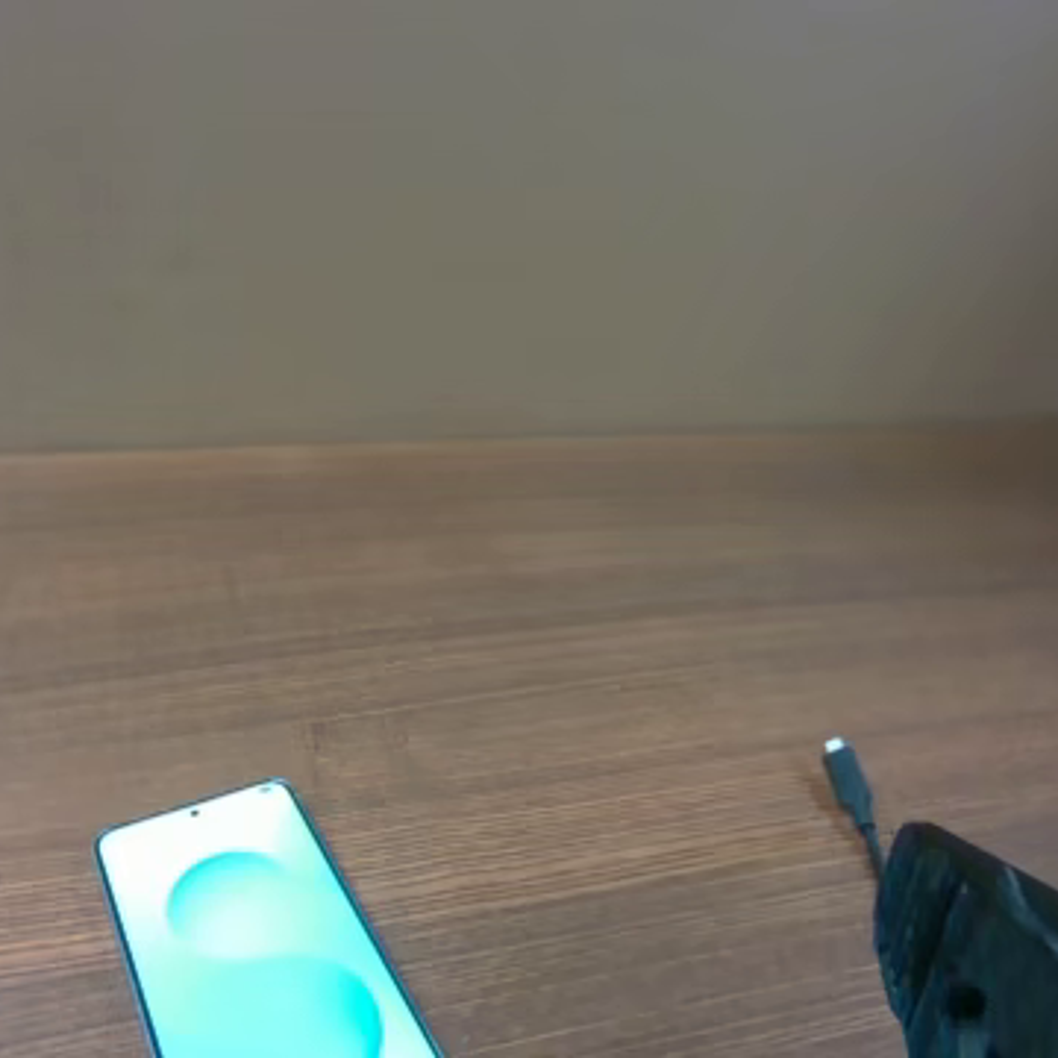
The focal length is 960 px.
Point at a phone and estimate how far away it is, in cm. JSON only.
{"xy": [265, 983], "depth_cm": 27.5}
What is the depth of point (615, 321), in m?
0.655
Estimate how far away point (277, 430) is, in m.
0.631
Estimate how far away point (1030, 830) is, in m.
0.364
